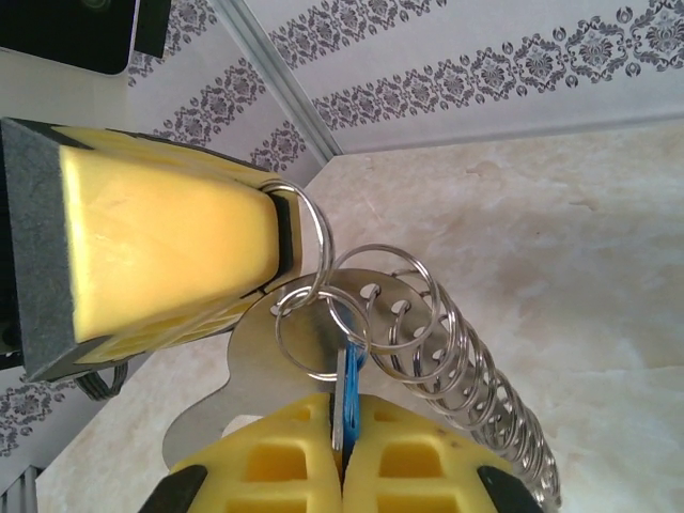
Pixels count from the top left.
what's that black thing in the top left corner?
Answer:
it's a flat, dark, shiny object with a rounded corner, only partly in view.
Could you figure out which of the spot at pixel (438, 124) and the spot at pixel (100, 134) is farther away?
Answer:
The spot at pixel (438, 124).
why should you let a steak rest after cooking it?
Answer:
resting helps the meat hold on to its juices when you slice it.
What's the range from the camera to the spot at pixel (177, 45)?
Answer:
Approx. 0.674 metres.
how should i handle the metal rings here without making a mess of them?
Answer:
move them slowly and one at a time, since they're looped close together and could snag.
how far away is the blue-headed key near (350, 388) from the camera in this shot
Answer:
Approx. 0.081 metres.
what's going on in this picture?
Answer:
yellow gripper fingers are holding something thin and blue by a metal plate with lots of wire rings, with another yellow and black piece nearby and patterned wallpaper behind.
